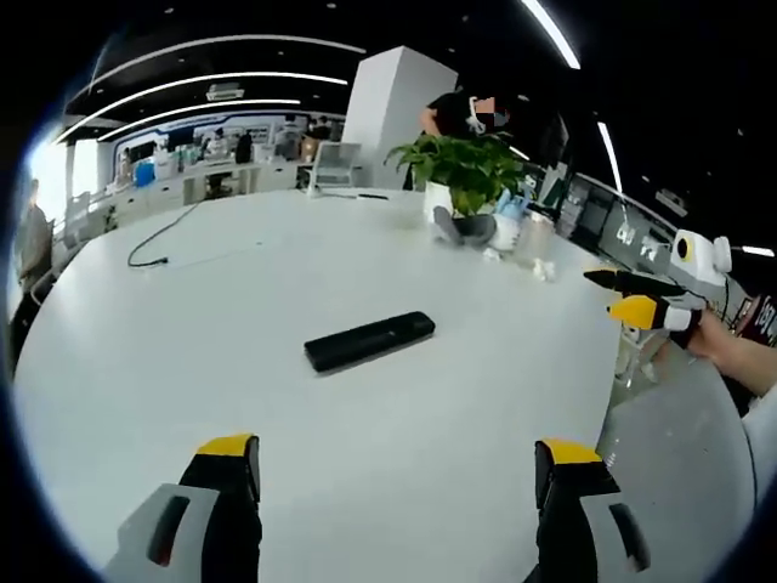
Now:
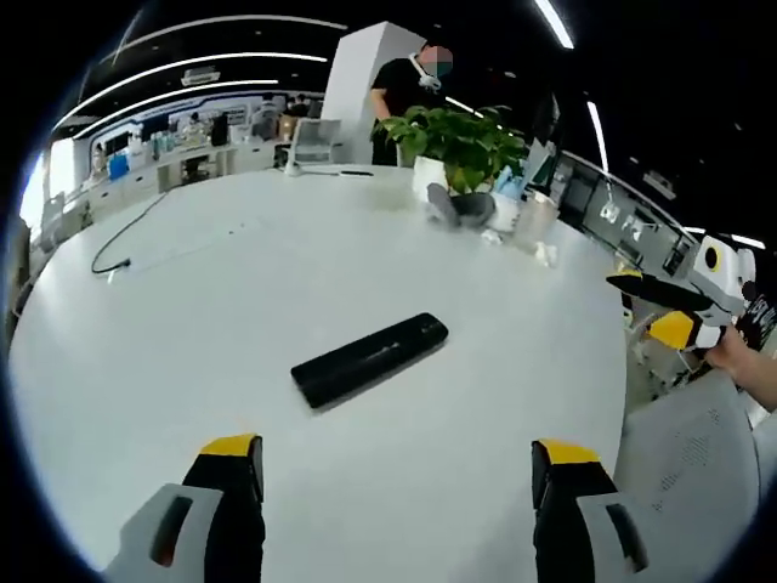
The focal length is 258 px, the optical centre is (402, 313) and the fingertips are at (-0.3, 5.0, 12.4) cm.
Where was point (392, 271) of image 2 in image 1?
[396, 280]
